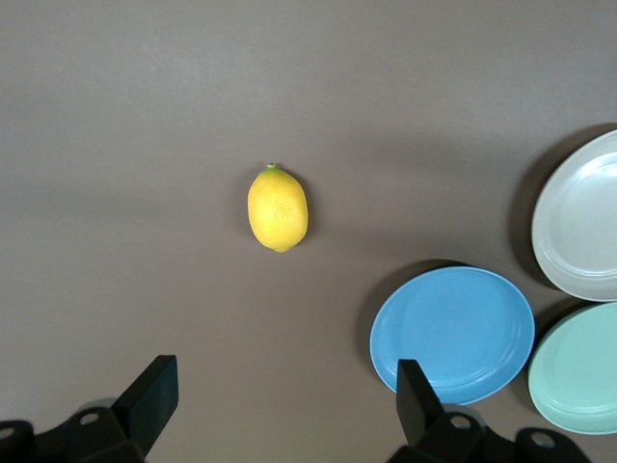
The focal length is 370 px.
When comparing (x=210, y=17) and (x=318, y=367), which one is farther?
(x=318, y=367)

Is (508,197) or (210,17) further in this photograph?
(508,197)

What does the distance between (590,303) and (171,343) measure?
1.765ft

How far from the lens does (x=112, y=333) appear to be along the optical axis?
0.49 m

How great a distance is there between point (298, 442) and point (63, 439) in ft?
1.67

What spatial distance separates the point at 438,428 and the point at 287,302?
14.79 inches

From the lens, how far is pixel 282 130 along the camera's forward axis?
0.41 metres

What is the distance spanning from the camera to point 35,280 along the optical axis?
47.3 centimetres

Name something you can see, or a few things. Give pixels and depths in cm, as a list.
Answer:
- beige plate [578, 216]: 41.7 cm
- mint plate [578, 375]: 48.3 cm
- yellow lemon [277, 206]: 37.3 cm
- blue plate [453, 332]: 47.0 cm

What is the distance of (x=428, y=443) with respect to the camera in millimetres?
94

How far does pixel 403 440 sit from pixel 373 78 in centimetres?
48.6

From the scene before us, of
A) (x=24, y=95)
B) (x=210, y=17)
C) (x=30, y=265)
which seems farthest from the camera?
(x=30, y=265)

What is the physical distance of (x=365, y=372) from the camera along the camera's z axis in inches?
19.71

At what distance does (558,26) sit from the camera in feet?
1.21

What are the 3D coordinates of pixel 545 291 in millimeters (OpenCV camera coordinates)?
(287, 69, 456)

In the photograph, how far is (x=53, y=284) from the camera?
0.47m

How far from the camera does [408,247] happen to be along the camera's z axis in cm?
44.4

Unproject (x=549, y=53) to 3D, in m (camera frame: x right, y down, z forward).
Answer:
(0.242, -0.185, 0.375)
